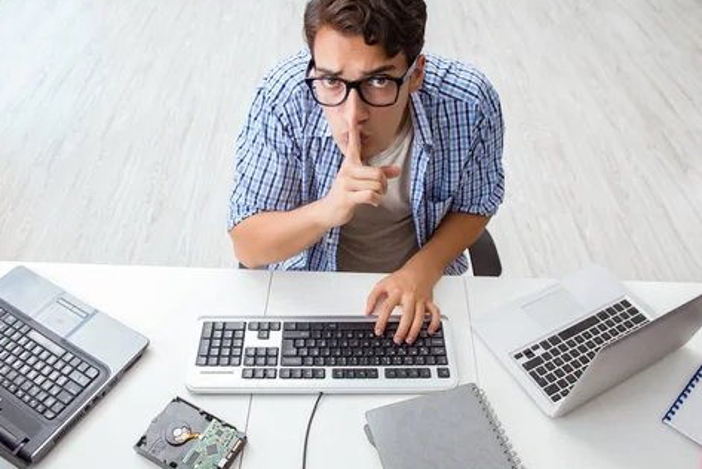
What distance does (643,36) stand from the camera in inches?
136

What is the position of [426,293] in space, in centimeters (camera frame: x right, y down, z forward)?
(15, 11, 113)

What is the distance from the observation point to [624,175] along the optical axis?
2.61 meters

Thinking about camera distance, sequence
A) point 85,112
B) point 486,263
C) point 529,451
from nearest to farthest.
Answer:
1. point 529,451
2. point 486,263
3. point 85,112

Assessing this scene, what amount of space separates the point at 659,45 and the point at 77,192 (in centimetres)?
318

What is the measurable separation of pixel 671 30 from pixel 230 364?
3.54 m

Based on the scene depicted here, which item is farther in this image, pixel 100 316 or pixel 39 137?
pixel 39 137

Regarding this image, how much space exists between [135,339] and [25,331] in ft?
0.62

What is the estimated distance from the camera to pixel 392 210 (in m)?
1.34

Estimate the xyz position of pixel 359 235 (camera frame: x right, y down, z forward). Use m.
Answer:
(0.02, 0.00, 1.40)

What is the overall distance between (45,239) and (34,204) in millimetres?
226

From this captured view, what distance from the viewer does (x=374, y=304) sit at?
3.66 feet

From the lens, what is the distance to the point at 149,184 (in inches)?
99.0

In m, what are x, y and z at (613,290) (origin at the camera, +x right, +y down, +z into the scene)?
(0.51, 0.11, 1.16)

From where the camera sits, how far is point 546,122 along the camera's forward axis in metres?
2.87

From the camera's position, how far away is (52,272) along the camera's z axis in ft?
3.82

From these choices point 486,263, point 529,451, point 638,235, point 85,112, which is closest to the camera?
point 529,451

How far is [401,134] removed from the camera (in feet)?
4.02

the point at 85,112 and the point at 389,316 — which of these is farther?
the point at 85,112

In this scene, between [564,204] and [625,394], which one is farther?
[564,204]

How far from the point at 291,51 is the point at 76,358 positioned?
2585 millimetres

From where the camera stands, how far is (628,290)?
116cm

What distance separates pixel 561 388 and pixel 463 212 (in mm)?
476
